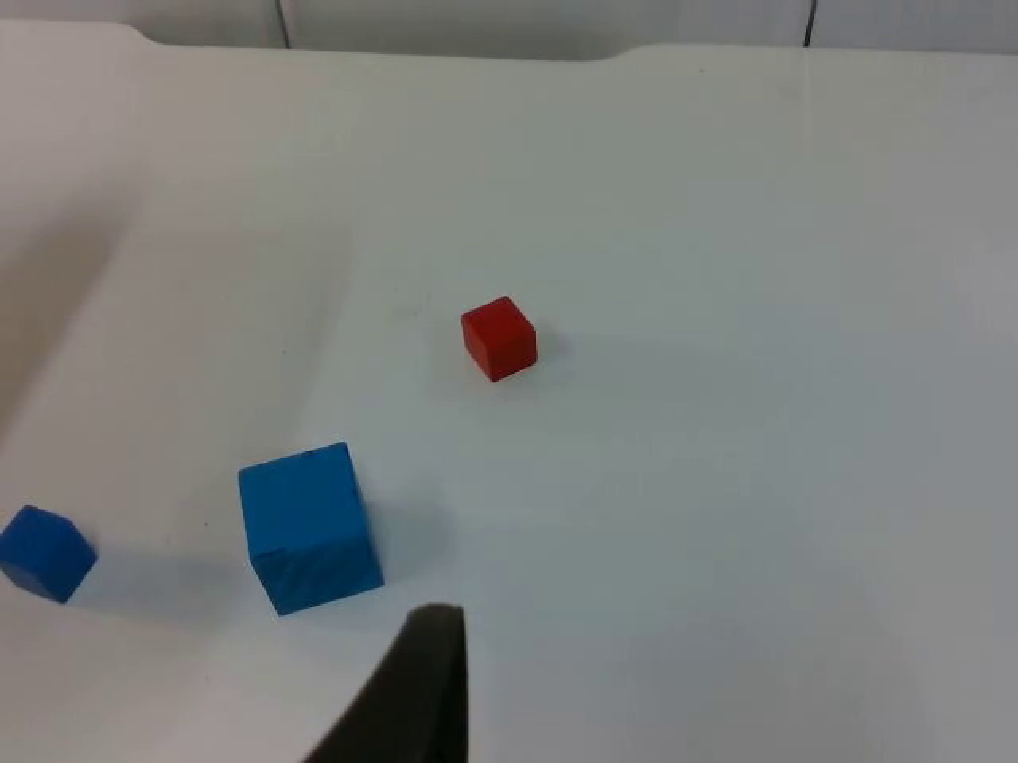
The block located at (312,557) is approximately 1.9 in in width.
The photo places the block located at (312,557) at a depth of 16.0 in.
